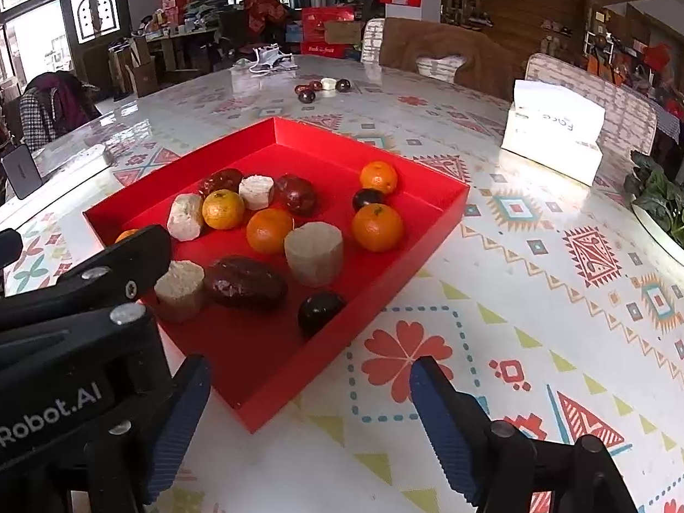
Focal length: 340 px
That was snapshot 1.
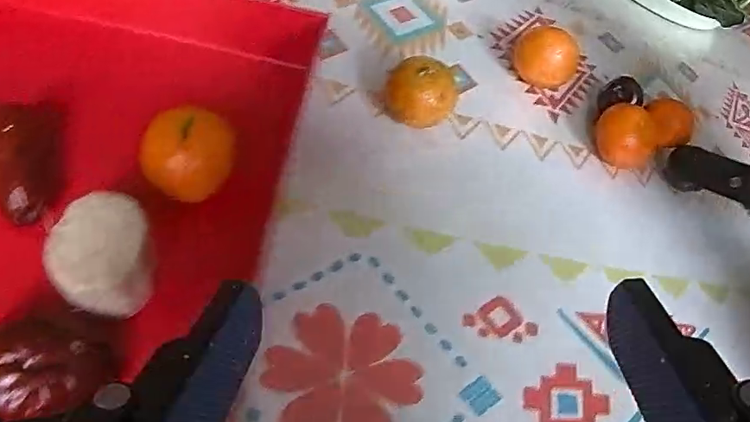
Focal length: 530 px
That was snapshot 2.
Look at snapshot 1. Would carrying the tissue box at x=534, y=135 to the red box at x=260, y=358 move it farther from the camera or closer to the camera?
closer

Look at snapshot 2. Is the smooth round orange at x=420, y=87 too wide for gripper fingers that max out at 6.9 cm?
no

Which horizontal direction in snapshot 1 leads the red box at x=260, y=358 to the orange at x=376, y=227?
right

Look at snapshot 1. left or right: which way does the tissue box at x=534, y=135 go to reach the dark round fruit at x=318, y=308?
left

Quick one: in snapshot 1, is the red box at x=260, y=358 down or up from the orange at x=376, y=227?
down

